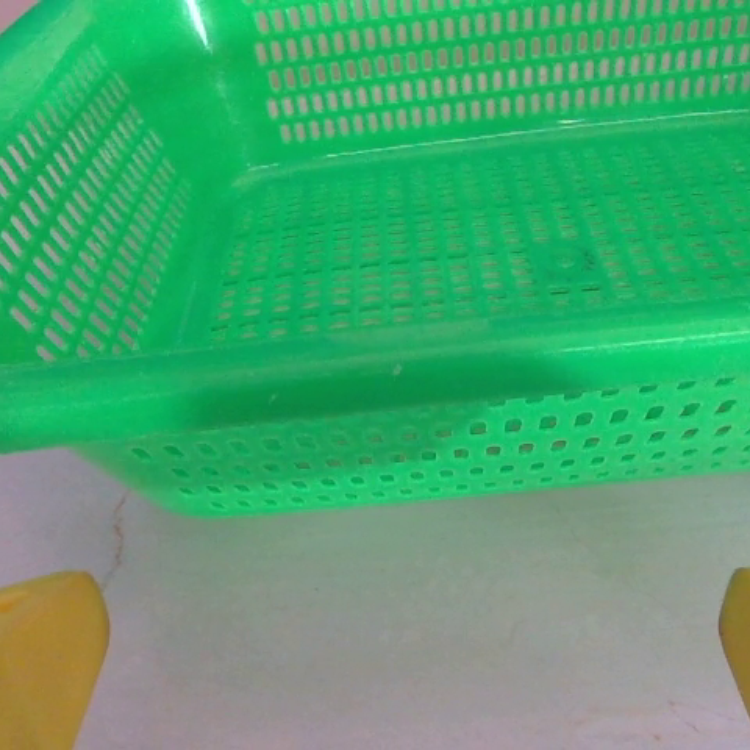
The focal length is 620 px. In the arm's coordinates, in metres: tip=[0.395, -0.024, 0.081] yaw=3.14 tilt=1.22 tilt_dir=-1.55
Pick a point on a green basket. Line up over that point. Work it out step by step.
Green basket: at (266, 253)
Going straight down, the gripper lands at: (433, 724)
Offset right in the image ≈ -0.062 m
Offset up in the image ≈ 0.176 m
Image right, in the arm's axes = (cos(yaw), sin(yaw)) = (cos(3.14), sin(3.14)) = (-1.000, 0.002)
Image up, in the arm's axes = (-sin(yaw), cos(yaw)) = (-0.002, -1.000)
Move = offset right · image right + offset up · image up = -0.062 · (-1.000, 0.002) + 0.176 · (-0.002, -1.000) = (0.062, -0.176) m
Goal = tip + move = (0.395, -0.024) + (0.062, -0.176) = (0.457, -0.200) m
Length of the move = √(0.062² + (-0.176)²) = 0.187 m
Lined up before moving (within 0.02 m)? 0.187 ≥ 0.02, so no
